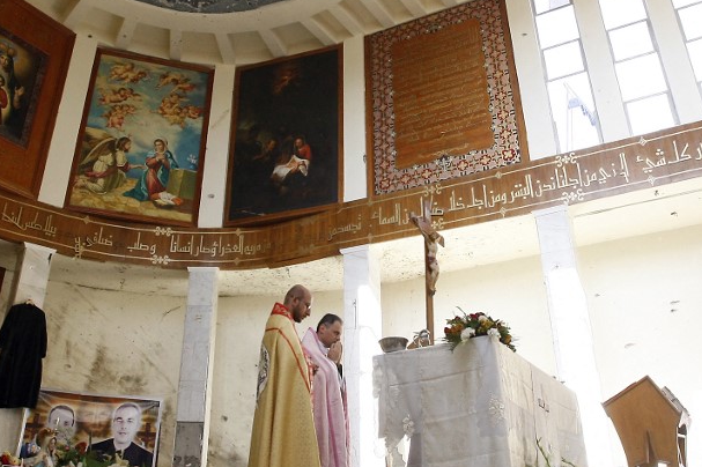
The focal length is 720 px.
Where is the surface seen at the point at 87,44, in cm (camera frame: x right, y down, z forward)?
(-416, -298, 1106)

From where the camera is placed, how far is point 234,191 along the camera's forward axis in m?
10.8

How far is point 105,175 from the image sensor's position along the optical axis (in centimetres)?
1042

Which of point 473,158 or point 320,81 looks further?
point 320,81

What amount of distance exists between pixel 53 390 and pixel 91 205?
2.60m

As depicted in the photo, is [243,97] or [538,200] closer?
[538,200]

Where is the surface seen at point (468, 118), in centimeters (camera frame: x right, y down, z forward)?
(159, -157, 976)

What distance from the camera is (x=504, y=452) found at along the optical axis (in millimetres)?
4285

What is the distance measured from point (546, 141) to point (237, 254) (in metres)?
4.50

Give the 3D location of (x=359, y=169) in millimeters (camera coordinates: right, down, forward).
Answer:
(108, -917, 10176)

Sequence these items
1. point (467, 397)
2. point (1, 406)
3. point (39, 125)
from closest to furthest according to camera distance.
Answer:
1. point (467, 397)
2. point (1, 406)
3. point (39, 125)

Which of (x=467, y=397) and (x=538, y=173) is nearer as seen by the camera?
(x=467, y=397)

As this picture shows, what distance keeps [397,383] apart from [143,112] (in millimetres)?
7673

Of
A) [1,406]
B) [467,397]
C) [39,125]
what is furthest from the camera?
[39,125]

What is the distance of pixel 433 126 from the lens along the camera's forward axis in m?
9.94

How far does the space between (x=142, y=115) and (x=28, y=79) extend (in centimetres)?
171

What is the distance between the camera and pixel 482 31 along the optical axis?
10.3 m

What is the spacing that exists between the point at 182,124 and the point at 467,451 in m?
8.13

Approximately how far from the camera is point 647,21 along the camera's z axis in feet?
30.6

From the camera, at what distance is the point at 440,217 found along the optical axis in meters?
8.78

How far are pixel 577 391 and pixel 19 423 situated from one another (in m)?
6.54

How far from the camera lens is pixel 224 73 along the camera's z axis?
1177cm

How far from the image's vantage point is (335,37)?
11.5 metres
